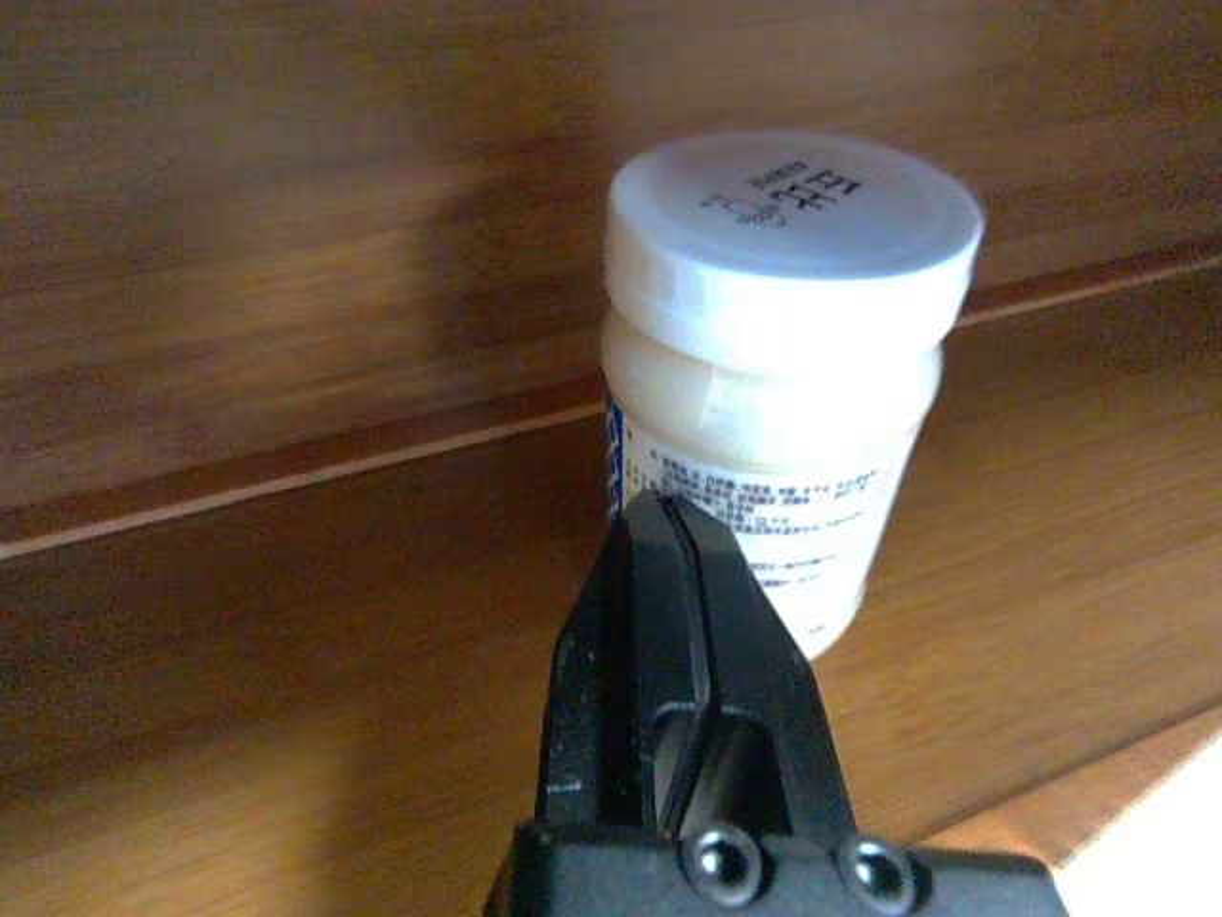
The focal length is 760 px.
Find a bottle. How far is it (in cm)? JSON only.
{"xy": [791, 266], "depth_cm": 10.5}
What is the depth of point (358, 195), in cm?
17.3
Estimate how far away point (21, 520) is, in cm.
19.7
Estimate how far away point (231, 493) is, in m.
0.206
